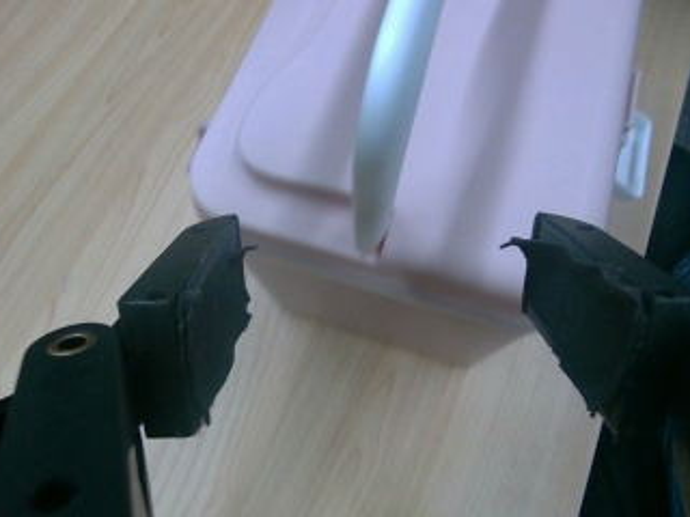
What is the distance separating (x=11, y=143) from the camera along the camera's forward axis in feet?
1.219

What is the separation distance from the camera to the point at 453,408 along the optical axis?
0.919 feet

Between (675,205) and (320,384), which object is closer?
(320,384)

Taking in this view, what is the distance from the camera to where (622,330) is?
0.075m

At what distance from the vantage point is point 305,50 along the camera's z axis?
0.202 meters

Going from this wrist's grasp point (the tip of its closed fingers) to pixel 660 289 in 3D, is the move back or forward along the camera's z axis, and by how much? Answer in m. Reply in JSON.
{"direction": "back", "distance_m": 0.035}

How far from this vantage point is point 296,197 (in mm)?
184

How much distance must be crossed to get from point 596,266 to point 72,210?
36.1cm

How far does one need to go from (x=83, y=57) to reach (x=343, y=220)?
350mm

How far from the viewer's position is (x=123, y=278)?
32.3 centimetres

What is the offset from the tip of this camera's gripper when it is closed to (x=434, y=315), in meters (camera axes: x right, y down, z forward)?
(0.031, 0.029, 0.091)

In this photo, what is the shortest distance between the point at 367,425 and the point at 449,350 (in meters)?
0.070

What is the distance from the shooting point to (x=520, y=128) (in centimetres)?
18.7

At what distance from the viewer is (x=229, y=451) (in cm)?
28.0

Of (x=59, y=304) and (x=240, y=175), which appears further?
(x=59, y=304)

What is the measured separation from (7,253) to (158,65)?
7.35 inches

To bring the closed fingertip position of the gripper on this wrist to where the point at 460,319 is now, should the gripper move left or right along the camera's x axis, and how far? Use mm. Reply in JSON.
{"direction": "right", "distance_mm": 40}

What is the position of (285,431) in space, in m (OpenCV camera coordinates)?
(-0.035, 0.104, 0.281)

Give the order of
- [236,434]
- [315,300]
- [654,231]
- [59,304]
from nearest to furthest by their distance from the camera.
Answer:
[315,300], [236,434], [59,304], [654,231]

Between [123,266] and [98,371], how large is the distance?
286mm

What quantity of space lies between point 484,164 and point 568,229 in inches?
3.57

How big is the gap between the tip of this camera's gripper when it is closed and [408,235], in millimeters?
69

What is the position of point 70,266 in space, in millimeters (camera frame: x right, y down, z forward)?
(-192, 5, 329)

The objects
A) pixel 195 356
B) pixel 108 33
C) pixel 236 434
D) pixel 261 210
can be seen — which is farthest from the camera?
pixel 108 33

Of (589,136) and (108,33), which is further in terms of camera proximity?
(108,33)

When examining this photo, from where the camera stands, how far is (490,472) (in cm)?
26.7

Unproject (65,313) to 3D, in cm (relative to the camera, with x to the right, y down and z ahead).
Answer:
(-18.8, 3.7, 31.7)
